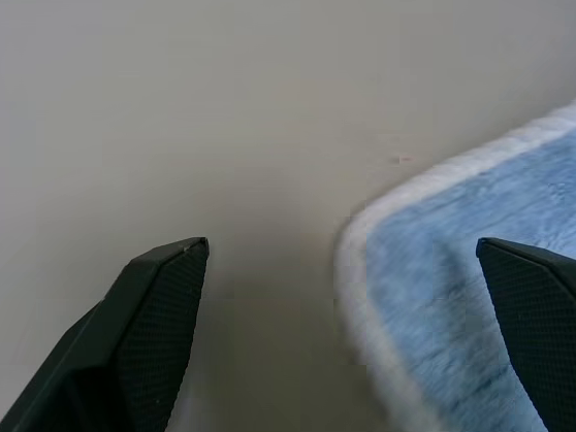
Prompt: For this image, determine the depth of pixel (372, 329). Report lengths in centimeters.
Response: 10.4

Prompt: Pixel (437, 193) vs pixel (505, 314): is the first one farther from the camera? (yes/no)
Response: yes

Prompt: Assess if pixel (388, 333) is at a larger distance from the camera than pixel (109, 313). (yes/no)
Response: yes

Prompt: Estimate the distance between the camera and pixel (146, 267). Report lengths in centimeters.
Response: 7.5

Prompt: Distance of pixel (323, 272) from the lens (centimeters)?
Response: 11.6

Prompt: Estimate, in the real 3D scene, the distance from pixel (109, 313) to pixel (146, 267). Report lengths in centimeters.
Response: 1.2

